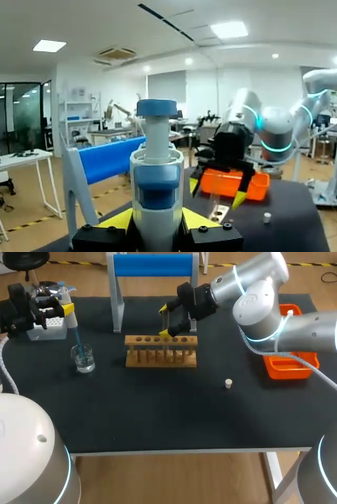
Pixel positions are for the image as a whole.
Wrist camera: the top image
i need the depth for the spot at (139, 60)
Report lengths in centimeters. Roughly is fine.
Roughly 478 cm from the viewpoint.

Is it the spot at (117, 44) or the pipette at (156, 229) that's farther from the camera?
I'd go with the spot at (117, 44).

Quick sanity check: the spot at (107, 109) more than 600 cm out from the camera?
no

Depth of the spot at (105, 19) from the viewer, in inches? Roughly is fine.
Maybe 96 in.

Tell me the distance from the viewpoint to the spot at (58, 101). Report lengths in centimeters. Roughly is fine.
It's about 419 cm away.

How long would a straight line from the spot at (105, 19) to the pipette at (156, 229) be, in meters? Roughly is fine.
Looks like 3.10 m.

